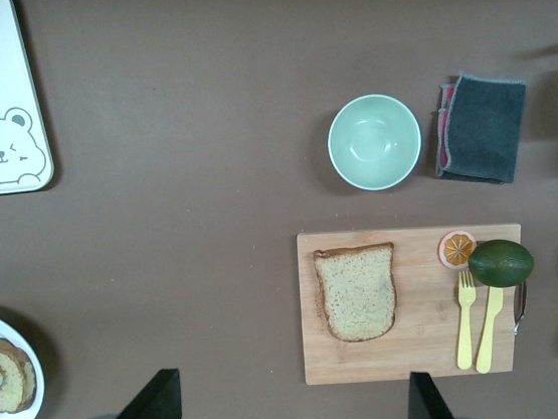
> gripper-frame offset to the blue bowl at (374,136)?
8.4 centimetres right, then 15.7 centimetres up, then 39.3 centimetres forward.
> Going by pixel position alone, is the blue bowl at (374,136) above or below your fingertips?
Above.
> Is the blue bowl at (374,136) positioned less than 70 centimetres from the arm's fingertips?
Yep.
